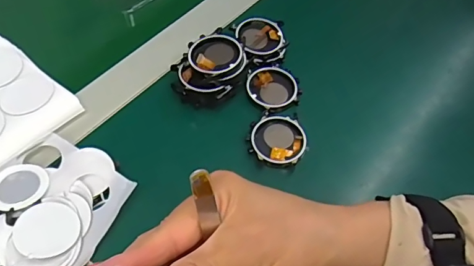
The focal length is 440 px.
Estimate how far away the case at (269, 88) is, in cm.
38.8
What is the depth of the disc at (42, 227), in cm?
29.4
